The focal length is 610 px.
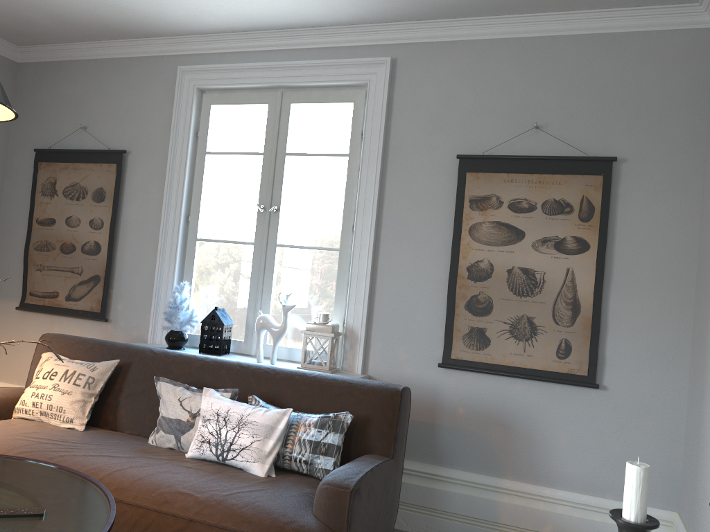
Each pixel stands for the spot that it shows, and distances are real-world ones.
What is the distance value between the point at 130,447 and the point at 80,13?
2.60 m

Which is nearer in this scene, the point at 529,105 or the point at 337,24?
the point at 529,105

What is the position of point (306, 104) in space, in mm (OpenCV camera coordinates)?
(-291, -949, 3710)

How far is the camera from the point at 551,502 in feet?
9.89

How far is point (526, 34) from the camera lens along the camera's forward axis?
3234 millimetres

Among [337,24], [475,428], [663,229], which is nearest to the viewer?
[663,229]

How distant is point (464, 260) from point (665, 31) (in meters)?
1.49

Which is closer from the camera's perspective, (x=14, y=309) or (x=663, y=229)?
(x=663, y=229)

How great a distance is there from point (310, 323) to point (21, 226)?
2424 mm

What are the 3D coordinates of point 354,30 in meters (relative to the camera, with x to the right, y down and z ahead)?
(0.00, -1.33, 3.52)

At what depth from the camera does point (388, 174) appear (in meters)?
3.45

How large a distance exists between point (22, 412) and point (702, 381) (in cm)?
318

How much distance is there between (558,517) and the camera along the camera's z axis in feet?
9.78

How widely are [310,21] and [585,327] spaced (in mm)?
2240

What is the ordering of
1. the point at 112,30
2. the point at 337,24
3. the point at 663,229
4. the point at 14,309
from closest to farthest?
the point at 663,229, the point at 337,24, the point at 112,30, the point at 14,309

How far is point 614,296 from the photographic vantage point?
3.01 m

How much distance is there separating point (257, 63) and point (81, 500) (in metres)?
2.68

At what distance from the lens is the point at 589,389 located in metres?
3.01

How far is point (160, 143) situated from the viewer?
13.1 feet

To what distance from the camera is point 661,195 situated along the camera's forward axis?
2.97m

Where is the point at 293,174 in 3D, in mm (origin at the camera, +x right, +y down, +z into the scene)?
(-370, -526, 3707)

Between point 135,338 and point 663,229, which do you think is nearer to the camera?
point 663,229

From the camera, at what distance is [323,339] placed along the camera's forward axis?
3.34 m
